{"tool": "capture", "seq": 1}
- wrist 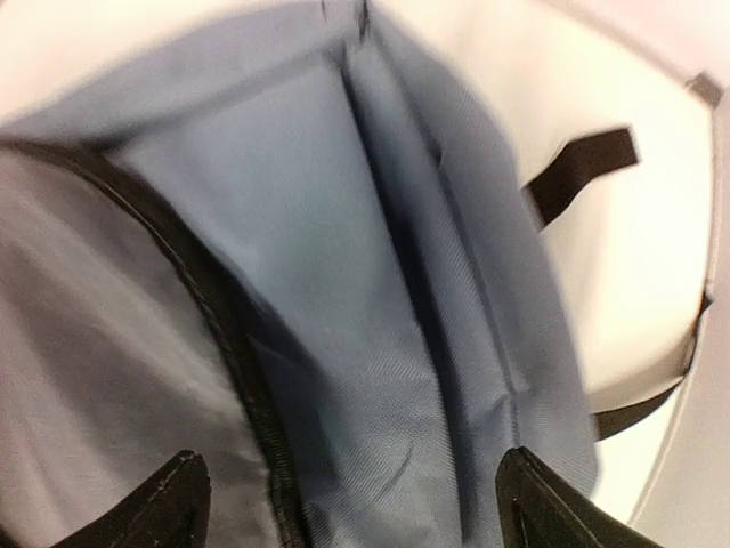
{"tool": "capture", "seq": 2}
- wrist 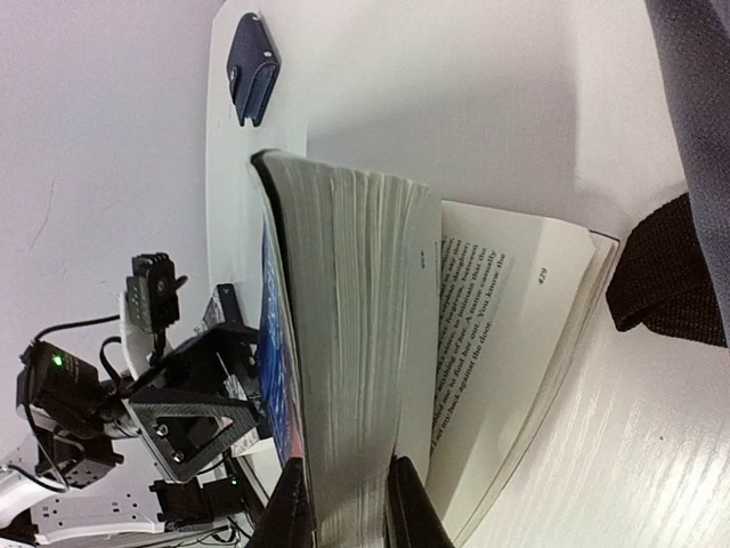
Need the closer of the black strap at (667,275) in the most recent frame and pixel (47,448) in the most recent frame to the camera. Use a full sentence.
Of the black strap at (667,275) in the most recent frame and pixel (47,448) in the most recent frame, the lower depth value goes to the black strap at (667,275) in the most recent frame.
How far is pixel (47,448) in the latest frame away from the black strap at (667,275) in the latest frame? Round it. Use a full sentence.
A string stretched from pixel (47,448) in the latest frame to the black strap at (667,275) in the latest frame would measure 41 centimeters.
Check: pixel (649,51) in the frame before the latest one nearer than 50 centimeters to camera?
yes
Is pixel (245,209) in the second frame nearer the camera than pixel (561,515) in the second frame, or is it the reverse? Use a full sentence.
Between pixel (561,515) in the second frame and pixel (245,209) in the second frame, the nearer to the camera turns out to be pixel (561,515) in the second frame.
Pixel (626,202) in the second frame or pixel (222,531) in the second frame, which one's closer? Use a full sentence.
Of pixel (222,531) in the second frame and pixel (626,202) in the second frame, the lower depth value goes to pixel (626,202) in the second frame.
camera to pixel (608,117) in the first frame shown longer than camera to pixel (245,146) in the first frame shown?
yes
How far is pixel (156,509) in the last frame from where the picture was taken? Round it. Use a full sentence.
The camera's distance to pixel (156,509) in the last frame comes out to 45 centimeters.
